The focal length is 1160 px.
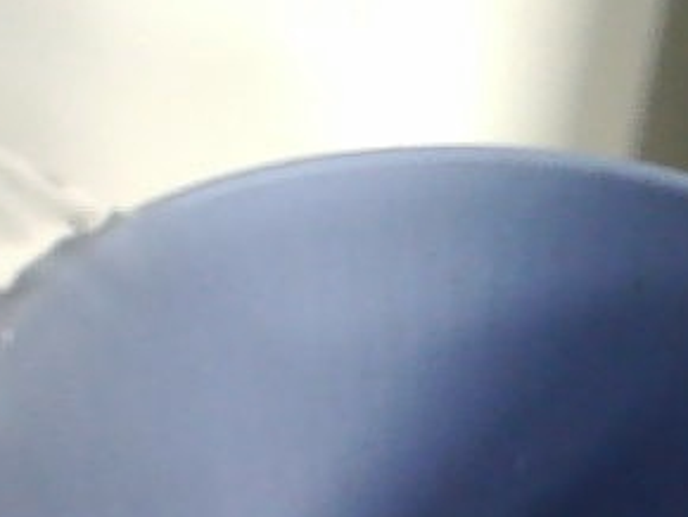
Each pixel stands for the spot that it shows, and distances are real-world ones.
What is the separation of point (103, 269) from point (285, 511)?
0.128 ft

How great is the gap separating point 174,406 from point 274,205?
0.024 m

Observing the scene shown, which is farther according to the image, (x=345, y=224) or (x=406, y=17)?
(x=406, y=17)

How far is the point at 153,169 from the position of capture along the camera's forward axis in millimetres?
385

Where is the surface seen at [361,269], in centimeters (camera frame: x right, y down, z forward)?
(0.2, 0.1, 13.2)

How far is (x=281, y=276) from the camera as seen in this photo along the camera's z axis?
0.419ft

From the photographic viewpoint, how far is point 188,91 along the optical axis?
383 mm

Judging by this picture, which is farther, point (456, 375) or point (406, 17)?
point (406, 17)

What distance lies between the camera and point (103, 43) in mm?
388

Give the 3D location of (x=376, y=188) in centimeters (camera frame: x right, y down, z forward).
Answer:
(0.4, -0.8, 12.9)

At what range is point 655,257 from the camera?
0.416 ft

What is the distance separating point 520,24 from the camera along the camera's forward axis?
0.367m

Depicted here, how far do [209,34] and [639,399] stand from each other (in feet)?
0.908

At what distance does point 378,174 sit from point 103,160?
0.893 feet

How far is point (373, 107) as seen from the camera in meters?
0.374

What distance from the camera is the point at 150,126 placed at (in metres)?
0.385

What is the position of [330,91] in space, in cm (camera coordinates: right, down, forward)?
(-0.4, -5.3, 37.6)

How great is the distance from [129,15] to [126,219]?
0.930ft

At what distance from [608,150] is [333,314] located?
247 millimetres

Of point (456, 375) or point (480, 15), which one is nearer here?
point (456, 375)

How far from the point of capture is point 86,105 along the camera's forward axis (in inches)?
15.30
